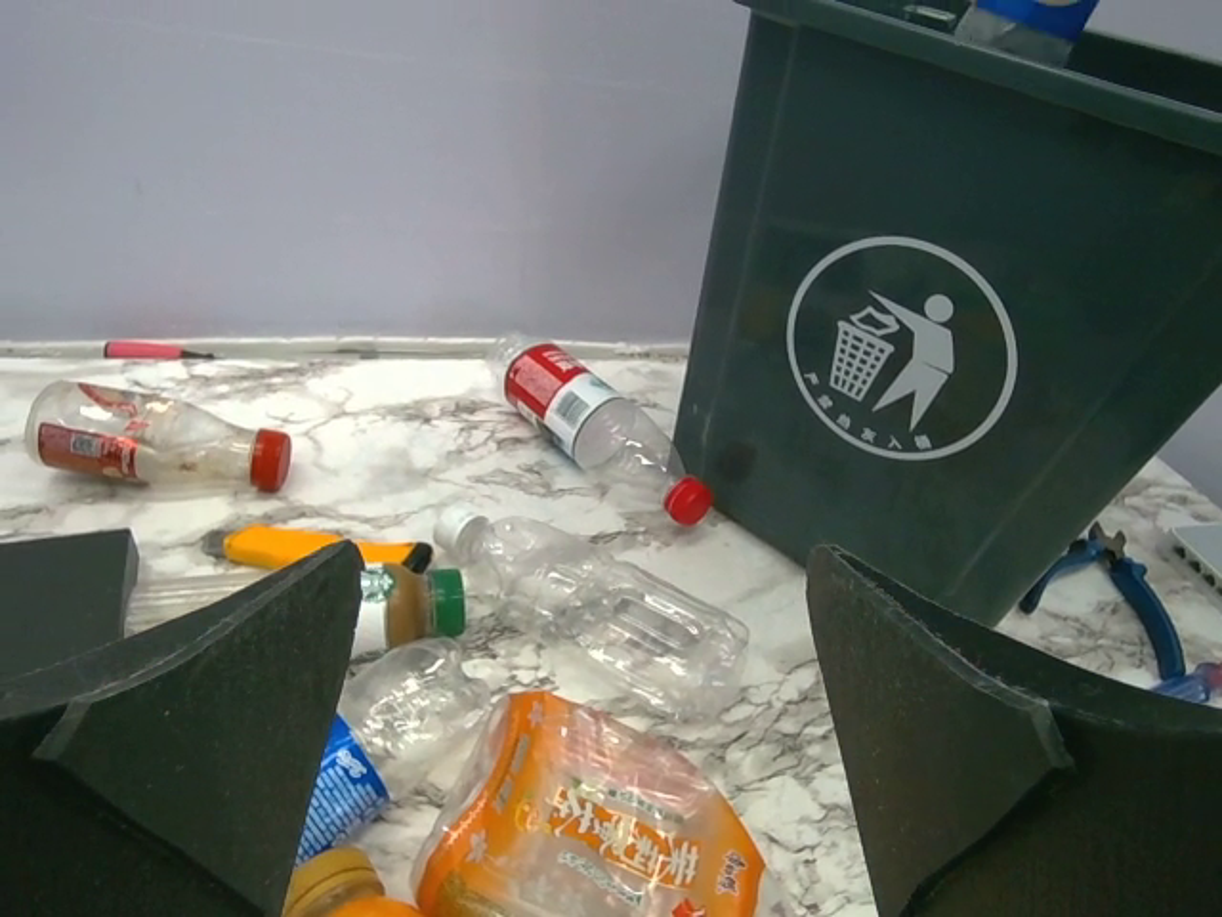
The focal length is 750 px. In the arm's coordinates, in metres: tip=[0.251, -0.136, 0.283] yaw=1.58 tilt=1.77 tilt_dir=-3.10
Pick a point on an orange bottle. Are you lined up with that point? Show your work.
Orange bottle: at (337, 883)
Going straight down, the gripper lands: below the picture
Offset right in the picture: about -0.072 m
Offset up in the picture: about 0.029 m
Picture right, in the arm's axes = (cos(yaw), sin(yaw)) = (cos(1.58), sin(1.58)) = (-0.009, 1.000)
Picture up, in the arm's axes = (-sin(yaw), cos(yaw)) = (-1.000, -0.009)
Move = offset right * picture right + offset up * picture up = -0.072 * (-0.009, 1.000) + 0.029 * (-1.000, -0.009) = (-0.028, -0.072) m
New position = tip + move = (0.251, -0.136) + (-0.028, -0.072) = (0.223, -0.208) m
Distance to move = sqrt((-0.028)^2 + (-0.072)^2) = 0.077 m
Lined up (within 0.02 m)? 0.077 >= 0.02, so no
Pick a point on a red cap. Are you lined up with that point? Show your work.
Red cap: at (273, 447)
Going straight down, the gripper lands: below the picture
Offset right in the picture: about -0.189 m
Offset up in the picture: about 0.299 m
Picture right, in the arm's axes = (cos(yaw), sin(yaw)) = (cos(1.58), sin(1.58)) = (-0.009, 1.000)
Picture up, in the arm's axes = (-sin(yaw), cos(yaw)) = (-1.000, -0.009)
Move = offset right * picture right + offset up * picture up = -0.189 * (-0.009, 1.000) + 0.299 * (-1.000, -0.009) = (-0.297, -0.192) m
New position = tip + move = (0.251, -0.136) + (-0.297, -0.192) = (-0.046, -0.328) m
Distance to move = sqrt((-0.297)^2 + (-0.192)^2) = 0.354 m
Lined up (within 0.02 m)? 0.354 >= 0.02, so no
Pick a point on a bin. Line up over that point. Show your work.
Bin: at (961, 319)
Going straight down, the gripper lands: below the picture
Offset right in the picture: about 0.194 m
Offset up in the picture: about 0.243 m
Picture right, in the arm's axes = (cos(yaw), sin(yaw)) = (cos(1.58), sin(1.58)) = (-0.009, 1.000)
Picture up, in the arm's axes = (-sin(yaw), cos(yaw)) = (-1.000, -0.009)
Move = offset right * picture right + offset up * picture up = 0.194 * (-0.009, 1.000) + 0.243 * (-1.000, -0.009) = (-0.245, 0.192) m
New position = tip + move = (0.251, -0.136) + (-0.245, 0.192) = (0.006, 0.056) m
Distance to move = sqrt((-0.245)^2 + 0.192^2) = 0.311 m
Lined up before the move (within 0.02 m)? 0.311 >= 0.02, so no
